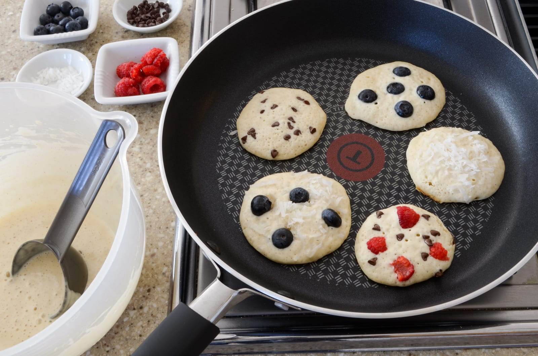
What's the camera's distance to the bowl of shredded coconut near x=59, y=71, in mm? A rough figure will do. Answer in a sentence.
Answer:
From the viewpoint of this photo, the bowl of shredded coconut near x=59, y=71 is 526 millimeters away.
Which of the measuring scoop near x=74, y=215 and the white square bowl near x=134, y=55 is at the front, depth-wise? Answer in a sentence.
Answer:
Comparing the measuring scoop near x=74, y=215 and the white square bowl near x=134, y=55, the smaller distance from the camera belongs to the measuring scoop.
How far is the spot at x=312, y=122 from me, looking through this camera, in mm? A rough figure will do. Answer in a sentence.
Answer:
The distance between the lens and the spot at x=312, y=122 is 490 millimeters.
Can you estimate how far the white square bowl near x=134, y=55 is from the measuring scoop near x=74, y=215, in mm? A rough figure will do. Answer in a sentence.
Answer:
The estimated distance from the white square bowl near x=134, y=55 to the measuring scoop near x=74, y=215 is 203 millimeters.
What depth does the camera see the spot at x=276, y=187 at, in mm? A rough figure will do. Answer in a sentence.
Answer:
The distance between the lens and the spot at x=276, y=187 is 462 millimeters.
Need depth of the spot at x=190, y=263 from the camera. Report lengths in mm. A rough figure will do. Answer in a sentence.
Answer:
The spot at x=190, y=263 appears at a camera distance of 427 millimeters.
